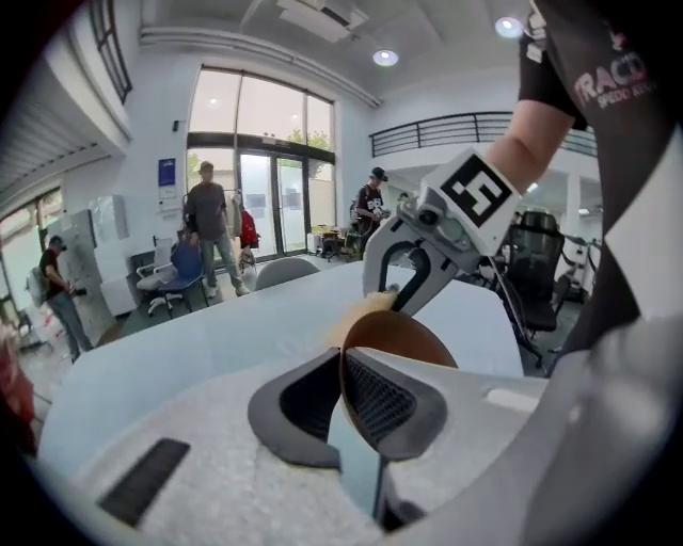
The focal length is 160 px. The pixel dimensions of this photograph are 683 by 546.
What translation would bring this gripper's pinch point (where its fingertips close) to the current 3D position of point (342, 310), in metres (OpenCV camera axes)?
(-0.008, 0.053, 0.286)

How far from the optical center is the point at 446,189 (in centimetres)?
12.5

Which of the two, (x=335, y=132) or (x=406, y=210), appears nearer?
(x=406, y=210)

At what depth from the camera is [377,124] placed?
4.173 m

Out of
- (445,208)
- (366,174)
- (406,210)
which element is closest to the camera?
(445,208)

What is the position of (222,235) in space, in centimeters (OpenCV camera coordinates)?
(-147.6, -41.4, 170.2)

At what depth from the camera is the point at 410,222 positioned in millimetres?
154

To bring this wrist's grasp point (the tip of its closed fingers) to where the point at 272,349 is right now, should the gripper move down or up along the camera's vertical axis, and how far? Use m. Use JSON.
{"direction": "down", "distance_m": 0.097}

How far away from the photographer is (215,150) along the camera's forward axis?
2.139 m

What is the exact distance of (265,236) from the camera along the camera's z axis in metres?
3.374

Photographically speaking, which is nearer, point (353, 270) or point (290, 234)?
point (353, 270)

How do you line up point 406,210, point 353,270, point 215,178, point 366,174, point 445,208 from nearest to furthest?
1. point 445,208
2. point 406,210
3. point 353,270
4. point 215,178
5. point 366,174

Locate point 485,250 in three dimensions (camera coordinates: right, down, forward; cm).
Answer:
(13.3, -1.7, 12.0)

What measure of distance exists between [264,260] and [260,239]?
0.488 meters

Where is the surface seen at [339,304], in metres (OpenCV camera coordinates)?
(-0.006, 0.097, 0.426)

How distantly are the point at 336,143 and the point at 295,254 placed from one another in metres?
3.392

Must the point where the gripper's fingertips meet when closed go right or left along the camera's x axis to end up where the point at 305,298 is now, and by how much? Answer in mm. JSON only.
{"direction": "left", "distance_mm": 113}

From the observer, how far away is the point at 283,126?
2940mm

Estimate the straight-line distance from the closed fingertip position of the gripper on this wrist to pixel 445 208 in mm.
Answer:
142

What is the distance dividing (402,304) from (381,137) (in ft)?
19.674

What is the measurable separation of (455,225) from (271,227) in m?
3.818

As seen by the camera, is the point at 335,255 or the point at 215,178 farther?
the point at 335,255

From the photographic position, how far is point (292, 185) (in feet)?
11.535

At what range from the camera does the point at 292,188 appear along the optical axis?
3533 mm

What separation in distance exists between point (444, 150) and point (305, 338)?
4781 millimetres

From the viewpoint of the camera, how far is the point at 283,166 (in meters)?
3.234

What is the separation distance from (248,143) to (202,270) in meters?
2.790
